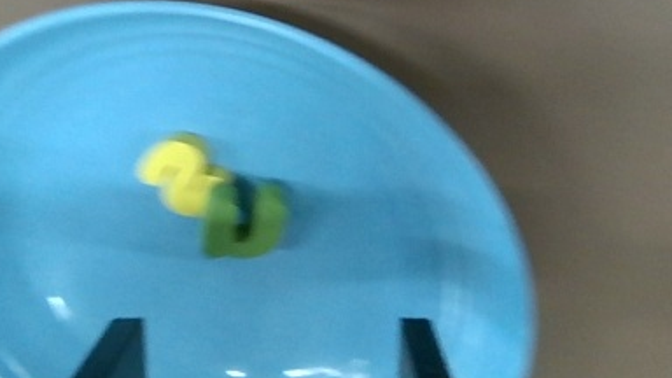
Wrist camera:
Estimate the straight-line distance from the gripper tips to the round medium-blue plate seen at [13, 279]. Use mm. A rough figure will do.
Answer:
107 millimeters.
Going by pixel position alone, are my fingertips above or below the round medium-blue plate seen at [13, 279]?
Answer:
Below.
